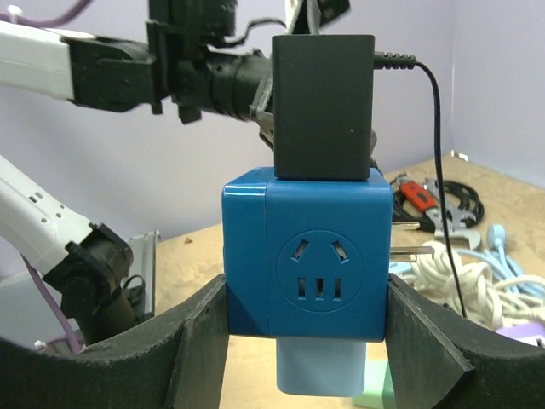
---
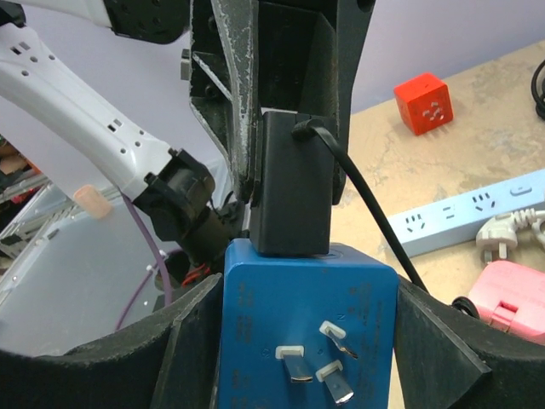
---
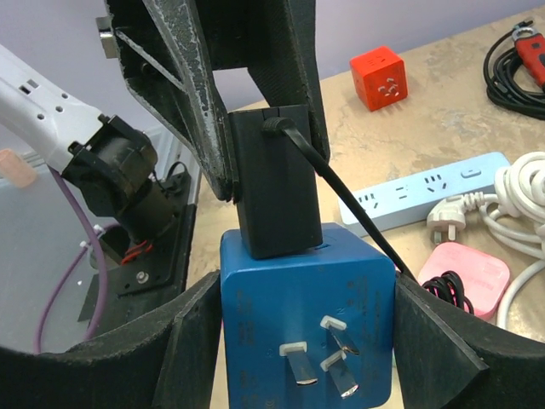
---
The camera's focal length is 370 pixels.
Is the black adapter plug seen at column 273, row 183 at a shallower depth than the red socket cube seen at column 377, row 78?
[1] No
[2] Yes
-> 2
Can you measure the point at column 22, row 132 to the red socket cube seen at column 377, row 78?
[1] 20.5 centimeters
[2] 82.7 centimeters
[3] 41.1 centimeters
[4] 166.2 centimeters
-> 3
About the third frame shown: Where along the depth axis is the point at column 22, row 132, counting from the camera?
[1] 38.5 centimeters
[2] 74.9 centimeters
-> 1
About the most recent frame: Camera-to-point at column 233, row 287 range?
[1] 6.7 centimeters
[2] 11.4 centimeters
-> 2
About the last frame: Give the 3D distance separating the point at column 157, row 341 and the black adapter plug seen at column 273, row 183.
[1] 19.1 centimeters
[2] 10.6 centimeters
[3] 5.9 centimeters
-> 3
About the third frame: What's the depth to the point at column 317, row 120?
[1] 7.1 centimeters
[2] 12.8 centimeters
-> 2
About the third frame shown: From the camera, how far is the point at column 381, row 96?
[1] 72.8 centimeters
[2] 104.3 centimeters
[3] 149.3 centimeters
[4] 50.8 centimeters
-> 4
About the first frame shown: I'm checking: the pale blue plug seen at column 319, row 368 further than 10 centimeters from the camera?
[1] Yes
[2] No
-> 1
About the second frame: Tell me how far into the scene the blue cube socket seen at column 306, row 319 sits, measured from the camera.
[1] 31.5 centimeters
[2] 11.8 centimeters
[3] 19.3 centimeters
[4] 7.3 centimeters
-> 2
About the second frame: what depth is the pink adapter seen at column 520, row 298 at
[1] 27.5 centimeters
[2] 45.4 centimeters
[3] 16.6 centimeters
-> 1
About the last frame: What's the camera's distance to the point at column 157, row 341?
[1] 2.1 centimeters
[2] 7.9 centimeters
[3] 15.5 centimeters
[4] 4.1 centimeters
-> 2
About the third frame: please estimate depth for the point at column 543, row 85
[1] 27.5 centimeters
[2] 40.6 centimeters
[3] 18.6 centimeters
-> 2
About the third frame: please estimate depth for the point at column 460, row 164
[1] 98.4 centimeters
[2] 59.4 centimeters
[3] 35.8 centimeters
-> 3
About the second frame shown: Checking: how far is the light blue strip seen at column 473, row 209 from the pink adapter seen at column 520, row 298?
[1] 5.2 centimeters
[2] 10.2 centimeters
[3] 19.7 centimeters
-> 2
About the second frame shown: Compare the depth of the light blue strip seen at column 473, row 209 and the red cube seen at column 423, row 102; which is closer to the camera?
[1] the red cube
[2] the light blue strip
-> 2
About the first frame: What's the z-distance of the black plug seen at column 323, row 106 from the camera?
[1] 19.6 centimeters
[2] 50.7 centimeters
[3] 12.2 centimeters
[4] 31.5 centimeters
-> 3
